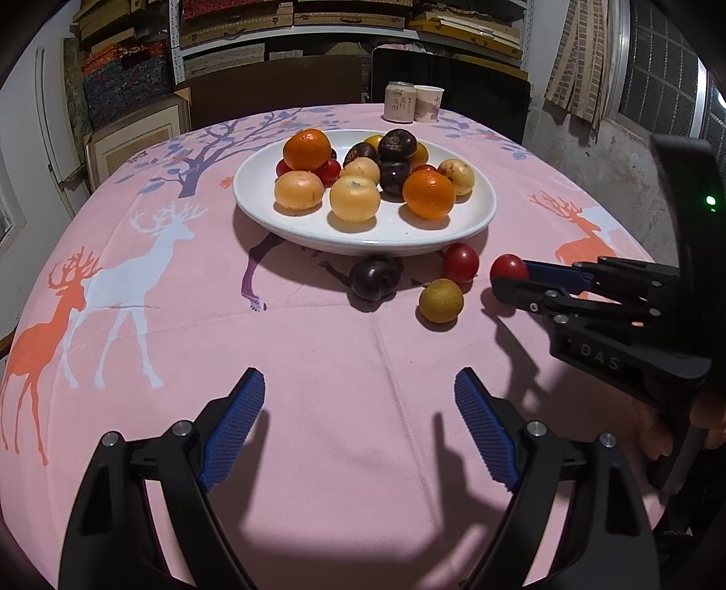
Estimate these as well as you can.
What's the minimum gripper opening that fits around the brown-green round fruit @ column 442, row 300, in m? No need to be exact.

About 0.03 m.

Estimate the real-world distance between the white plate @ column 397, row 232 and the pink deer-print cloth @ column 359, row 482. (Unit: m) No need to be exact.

About 0.18 m.

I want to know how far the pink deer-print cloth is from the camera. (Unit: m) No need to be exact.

About 0.11 m.

